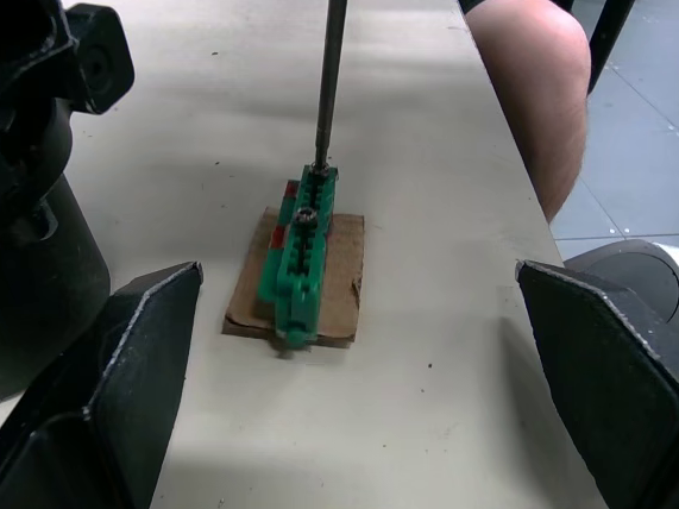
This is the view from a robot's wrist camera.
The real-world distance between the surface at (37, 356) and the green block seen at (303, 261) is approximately 5.4 centimetres.
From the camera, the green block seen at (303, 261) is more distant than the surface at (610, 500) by 2.6 centimetres.
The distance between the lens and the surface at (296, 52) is 19.6 centimetres.
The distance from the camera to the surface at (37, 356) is 8.6 centimetres.
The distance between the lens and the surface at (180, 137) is 15.0 centimetres.
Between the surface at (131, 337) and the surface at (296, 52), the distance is 16.3 centimetres.
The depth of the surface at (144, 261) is 11.3 centimetres.
